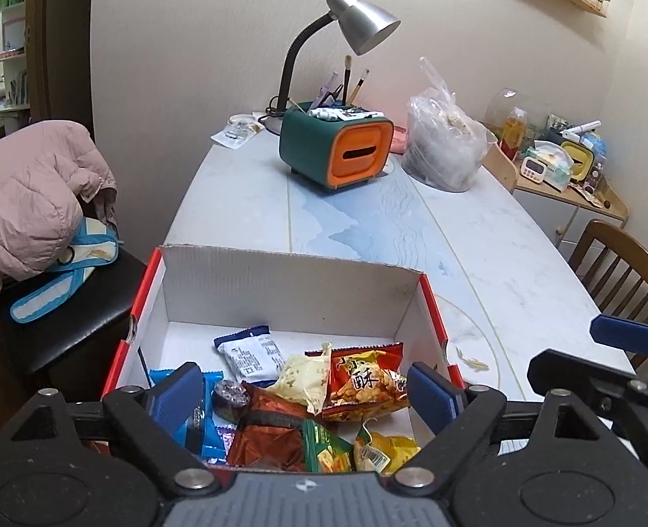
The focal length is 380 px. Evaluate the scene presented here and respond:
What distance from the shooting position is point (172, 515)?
46 millimetres

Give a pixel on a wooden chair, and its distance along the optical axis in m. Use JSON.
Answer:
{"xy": [625, 270], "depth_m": 0.928}

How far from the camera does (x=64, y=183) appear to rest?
0.757m

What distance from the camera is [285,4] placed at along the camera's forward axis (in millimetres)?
887

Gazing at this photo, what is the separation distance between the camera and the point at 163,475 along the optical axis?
55mm

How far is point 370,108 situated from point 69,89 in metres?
2.204

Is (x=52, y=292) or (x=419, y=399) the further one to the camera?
(x=52, y=292)

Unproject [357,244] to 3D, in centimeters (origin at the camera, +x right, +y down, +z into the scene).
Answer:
(5.5, -3.1, 60.5)

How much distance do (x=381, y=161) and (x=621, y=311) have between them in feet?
3.072

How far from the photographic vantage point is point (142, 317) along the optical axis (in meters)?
0.288

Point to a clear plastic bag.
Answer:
(444,149)

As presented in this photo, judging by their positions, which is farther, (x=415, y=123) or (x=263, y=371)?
(x=415, y=123)

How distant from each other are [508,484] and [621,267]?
50.84 inches

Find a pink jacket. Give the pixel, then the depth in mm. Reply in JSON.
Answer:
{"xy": [18, 199], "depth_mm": 646}

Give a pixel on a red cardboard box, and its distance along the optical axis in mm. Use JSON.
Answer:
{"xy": [288, 289], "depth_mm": 396}

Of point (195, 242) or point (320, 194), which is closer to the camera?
point (195, 242)

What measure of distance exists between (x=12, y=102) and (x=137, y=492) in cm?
334.9

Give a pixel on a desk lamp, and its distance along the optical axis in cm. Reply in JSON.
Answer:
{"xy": [359, 18], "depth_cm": 71.2}

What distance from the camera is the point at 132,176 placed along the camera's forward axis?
1.163m

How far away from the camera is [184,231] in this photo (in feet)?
1.801

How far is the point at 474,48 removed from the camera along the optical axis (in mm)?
991

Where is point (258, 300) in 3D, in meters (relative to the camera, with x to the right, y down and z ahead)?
(-0.071, 0.040, 0.401)
